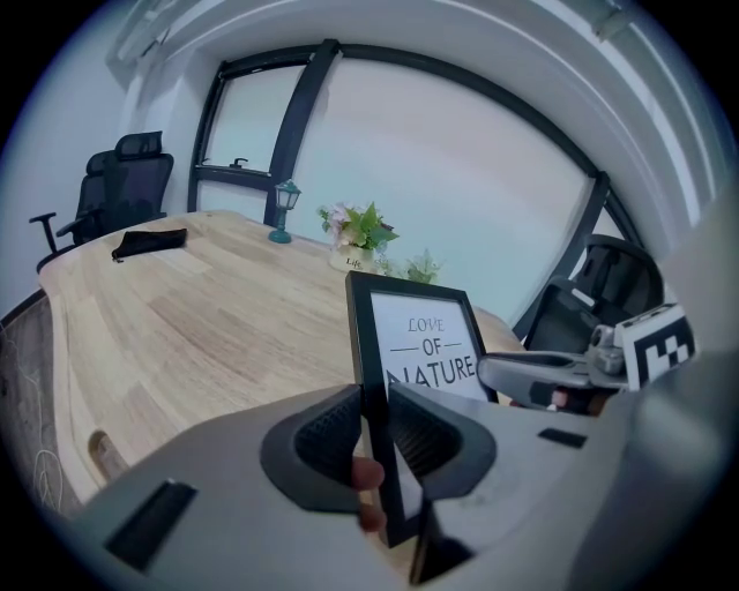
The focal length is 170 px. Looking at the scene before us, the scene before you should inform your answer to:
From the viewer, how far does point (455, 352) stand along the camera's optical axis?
14.8 centimetres

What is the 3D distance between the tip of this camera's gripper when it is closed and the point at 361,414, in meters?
0.032

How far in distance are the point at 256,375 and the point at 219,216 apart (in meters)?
0.742

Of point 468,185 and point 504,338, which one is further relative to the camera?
point 468,185

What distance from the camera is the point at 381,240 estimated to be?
399 millimetres

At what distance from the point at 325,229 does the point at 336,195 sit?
0.500 m

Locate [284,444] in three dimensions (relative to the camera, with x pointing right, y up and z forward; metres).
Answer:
(-0.031, -0.052, 0.045)

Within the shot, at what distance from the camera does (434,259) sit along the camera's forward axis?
2.937 feet

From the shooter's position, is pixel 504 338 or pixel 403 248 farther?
pixel 403 248

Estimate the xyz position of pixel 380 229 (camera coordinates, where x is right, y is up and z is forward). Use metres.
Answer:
(0.019, 0.168, 0.413)

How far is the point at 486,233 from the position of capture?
0.784 metres

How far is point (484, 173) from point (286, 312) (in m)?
1.011

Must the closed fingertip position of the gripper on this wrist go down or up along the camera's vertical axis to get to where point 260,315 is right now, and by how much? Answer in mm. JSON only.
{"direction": "up", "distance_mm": 24}

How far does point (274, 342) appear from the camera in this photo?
211 millimetres

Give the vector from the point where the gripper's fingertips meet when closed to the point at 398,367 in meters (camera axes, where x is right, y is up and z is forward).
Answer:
(0.012, -0.001, 0.015)

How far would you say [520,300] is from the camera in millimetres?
896

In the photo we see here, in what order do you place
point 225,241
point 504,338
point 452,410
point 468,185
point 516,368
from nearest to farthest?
point 452,410 → point 516,368 → point 225,241 → point 504,338 → point 468,185

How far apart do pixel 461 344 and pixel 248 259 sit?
17.65 inches

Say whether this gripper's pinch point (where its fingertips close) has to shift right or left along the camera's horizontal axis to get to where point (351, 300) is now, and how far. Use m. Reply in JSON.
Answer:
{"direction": "left", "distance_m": 0.024}

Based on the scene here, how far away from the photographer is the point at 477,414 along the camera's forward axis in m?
0.061

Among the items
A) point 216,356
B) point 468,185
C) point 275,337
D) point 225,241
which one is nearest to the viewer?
point 216,356

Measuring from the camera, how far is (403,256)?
0.920m

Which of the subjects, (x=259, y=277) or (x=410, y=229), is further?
(x=410, y=229)

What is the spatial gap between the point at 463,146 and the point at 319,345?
3.345 ft

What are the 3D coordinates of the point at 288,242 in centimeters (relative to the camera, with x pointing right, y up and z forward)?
(-27.2, 17.3, 51.1)

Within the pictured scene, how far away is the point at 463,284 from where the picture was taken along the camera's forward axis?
0.927 metres

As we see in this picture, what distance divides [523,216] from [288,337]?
1.139 m
